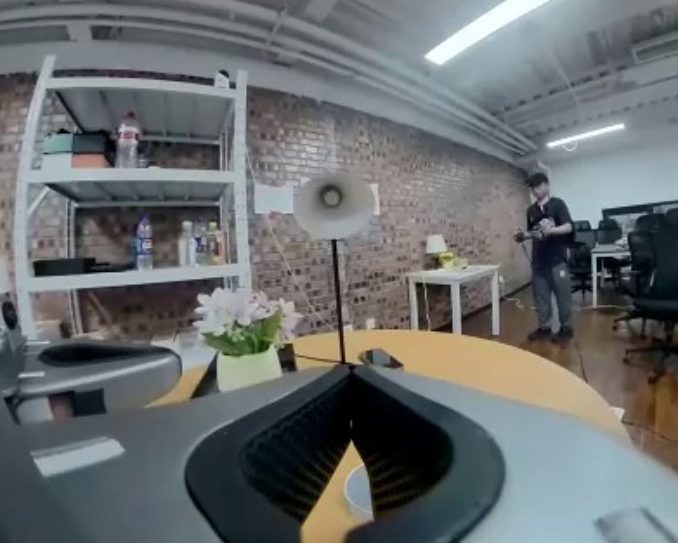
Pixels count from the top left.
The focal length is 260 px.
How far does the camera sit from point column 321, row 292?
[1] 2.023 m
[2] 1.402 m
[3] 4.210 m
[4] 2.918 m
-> 1
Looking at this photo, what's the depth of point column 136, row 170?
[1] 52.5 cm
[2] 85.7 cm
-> 2
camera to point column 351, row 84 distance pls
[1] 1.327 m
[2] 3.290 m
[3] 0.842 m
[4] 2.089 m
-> 4
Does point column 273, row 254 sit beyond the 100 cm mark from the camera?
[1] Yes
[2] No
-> 1
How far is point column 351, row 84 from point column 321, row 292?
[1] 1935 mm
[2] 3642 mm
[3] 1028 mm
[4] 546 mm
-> 1
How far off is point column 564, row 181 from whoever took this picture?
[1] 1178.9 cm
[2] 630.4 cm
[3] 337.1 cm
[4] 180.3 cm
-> 3
